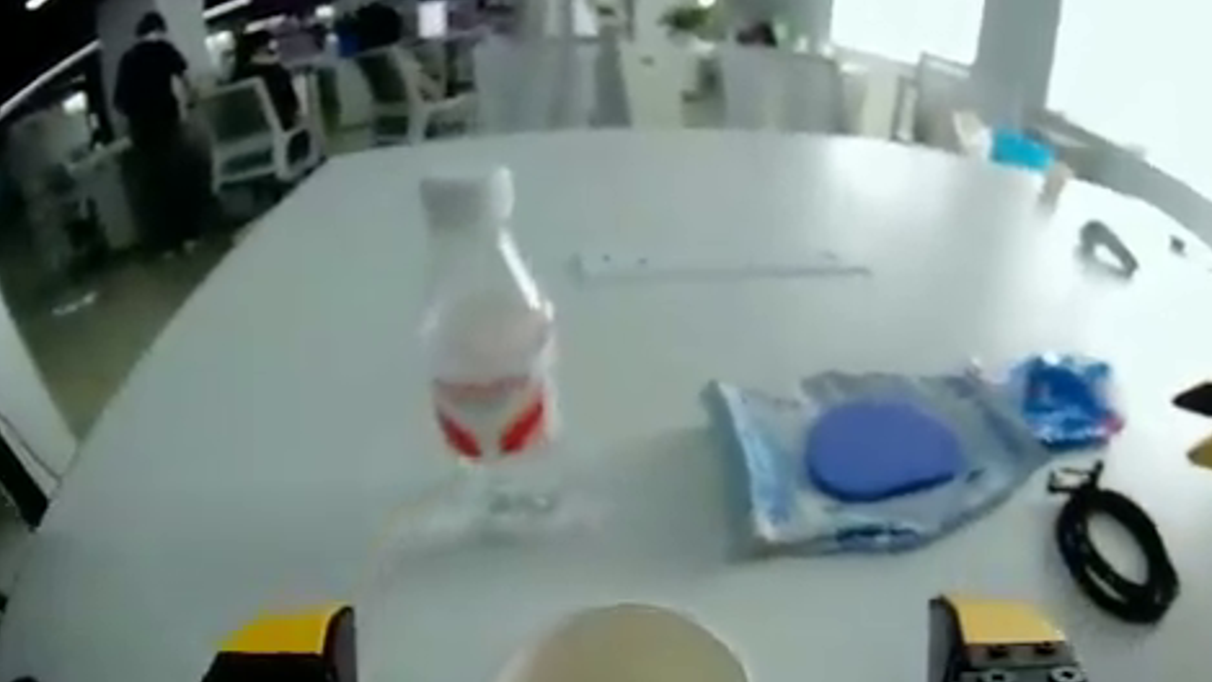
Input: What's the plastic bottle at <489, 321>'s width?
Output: 1.9 in
